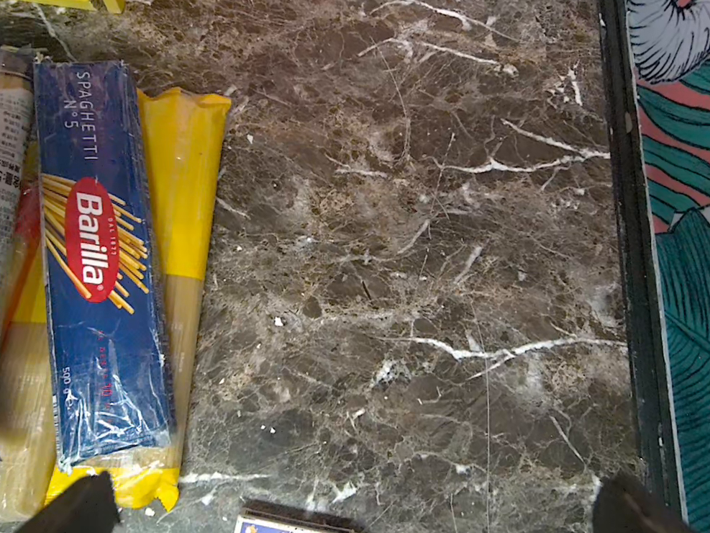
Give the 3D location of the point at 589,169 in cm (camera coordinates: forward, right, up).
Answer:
(48.6, 23.7, 9.2)

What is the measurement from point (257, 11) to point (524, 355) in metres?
0.396

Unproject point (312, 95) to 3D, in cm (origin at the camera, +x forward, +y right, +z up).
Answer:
(45.4, -4.1, 15.4)

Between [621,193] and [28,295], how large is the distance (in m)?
0.539

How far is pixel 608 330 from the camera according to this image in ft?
1.499

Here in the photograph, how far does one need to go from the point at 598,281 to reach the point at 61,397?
0.450 metres

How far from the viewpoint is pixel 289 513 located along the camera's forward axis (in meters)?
0.389

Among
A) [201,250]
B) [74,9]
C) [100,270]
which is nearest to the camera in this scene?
[100,270]

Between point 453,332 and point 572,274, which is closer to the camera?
point 453,332

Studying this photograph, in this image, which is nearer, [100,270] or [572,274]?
[100,270]

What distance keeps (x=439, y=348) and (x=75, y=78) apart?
0.355 meters

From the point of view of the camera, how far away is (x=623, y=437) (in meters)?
0.440

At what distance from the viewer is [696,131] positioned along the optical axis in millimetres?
484

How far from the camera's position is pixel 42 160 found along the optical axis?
0.337 meters

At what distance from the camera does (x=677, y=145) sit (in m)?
0.511

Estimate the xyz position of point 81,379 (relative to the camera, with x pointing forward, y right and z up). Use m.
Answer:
(0.320, -0.178, -0.068)

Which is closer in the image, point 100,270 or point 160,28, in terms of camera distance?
point 100,270

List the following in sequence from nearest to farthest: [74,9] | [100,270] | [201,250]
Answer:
1. [100,270]
2. [201,250]
3. [74,9]

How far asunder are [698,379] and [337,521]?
1.190ft

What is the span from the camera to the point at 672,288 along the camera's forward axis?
0.510 m

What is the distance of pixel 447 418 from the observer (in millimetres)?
420

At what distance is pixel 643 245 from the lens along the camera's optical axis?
533 mm

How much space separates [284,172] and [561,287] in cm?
27.6
